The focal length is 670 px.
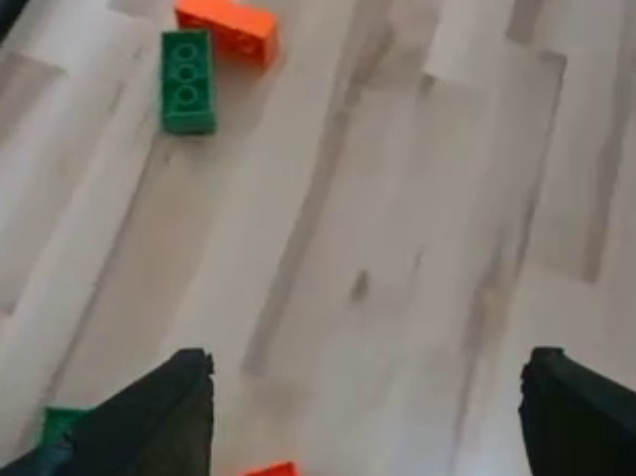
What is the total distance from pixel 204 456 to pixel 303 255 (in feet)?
0.961

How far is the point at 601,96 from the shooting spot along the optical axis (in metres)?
0.437

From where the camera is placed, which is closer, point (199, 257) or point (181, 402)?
point (181, 402)

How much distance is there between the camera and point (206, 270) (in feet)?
1.255

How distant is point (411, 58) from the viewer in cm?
44.7

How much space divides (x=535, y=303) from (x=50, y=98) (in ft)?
1.061

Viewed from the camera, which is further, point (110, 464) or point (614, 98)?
point (614, 98)

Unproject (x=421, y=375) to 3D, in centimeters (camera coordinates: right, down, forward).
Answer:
(5.5, 7.4, 35.9)

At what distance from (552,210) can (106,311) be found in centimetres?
26.5

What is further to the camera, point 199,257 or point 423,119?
point 423,119

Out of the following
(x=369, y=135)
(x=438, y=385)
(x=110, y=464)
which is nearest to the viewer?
(x=110, y=464)

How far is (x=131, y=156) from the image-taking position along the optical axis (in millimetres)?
412

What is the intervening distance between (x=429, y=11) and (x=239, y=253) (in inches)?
8.57

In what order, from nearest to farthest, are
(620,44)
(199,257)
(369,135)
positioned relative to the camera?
(199,257) → (369,135) → (620,44)

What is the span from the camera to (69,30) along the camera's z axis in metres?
0.452

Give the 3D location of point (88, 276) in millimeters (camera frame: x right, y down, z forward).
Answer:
(-131, 22, 379)

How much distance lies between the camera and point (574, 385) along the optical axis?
0.088 meters

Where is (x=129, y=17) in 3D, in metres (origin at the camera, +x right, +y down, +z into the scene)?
(-0.128, -0.149, 0.457)

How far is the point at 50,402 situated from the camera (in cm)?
35.0

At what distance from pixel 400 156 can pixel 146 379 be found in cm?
34.1

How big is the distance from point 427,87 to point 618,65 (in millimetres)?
129

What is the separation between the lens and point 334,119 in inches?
16.78

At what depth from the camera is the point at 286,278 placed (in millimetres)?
382
